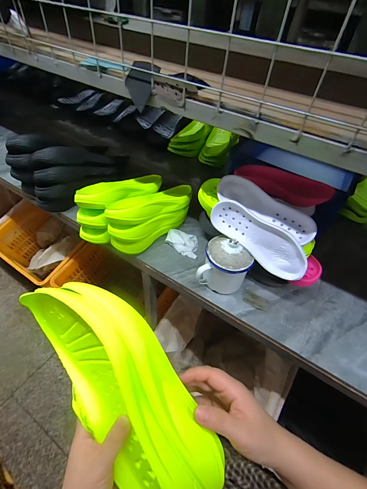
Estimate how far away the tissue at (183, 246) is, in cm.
67.5
